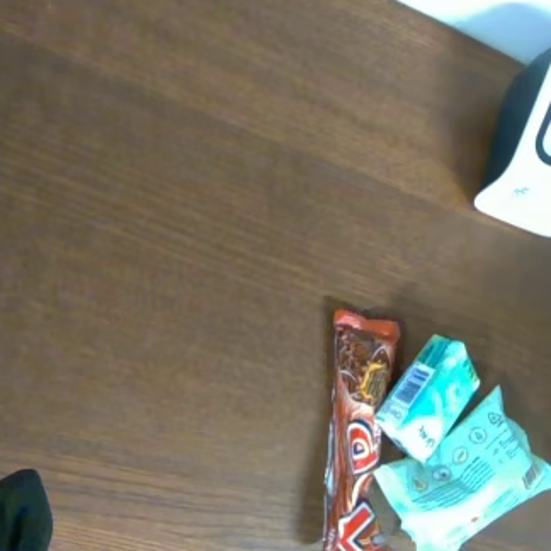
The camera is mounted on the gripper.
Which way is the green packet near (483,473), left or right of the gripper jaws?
right

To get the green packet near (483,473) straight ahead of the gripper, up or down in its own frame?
down

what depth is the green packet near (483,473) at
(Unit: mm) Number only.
383

